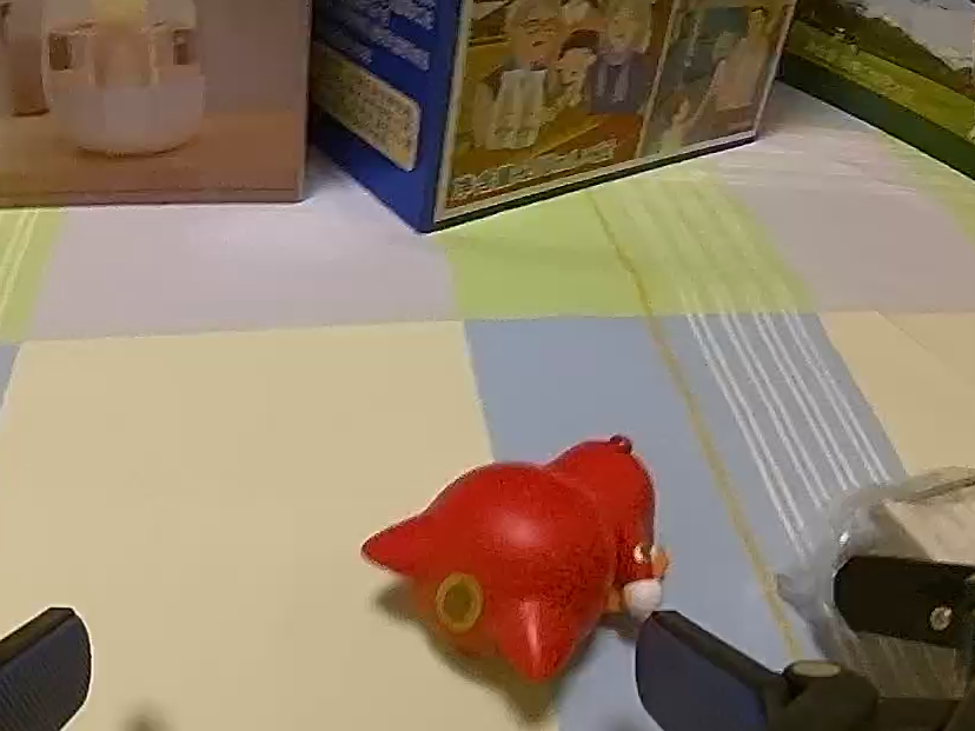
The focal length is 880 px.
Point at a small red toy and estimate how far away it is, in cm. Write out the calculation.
Position in the image: (516, 560)
Edges: (478, 468), (585, 636)
Apparent span = sqrt((585 - 478)^2 + (636 - 468)^2) = 199 px
Physical span: about 4.3 cm
Distance = focal length * physical span / apparent span = 880 * 4.3 / 199 = 19.0 cm
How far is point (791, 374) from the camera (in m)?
0.284
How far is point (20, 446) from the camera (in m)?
0.236
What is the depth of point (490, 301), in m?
0.297
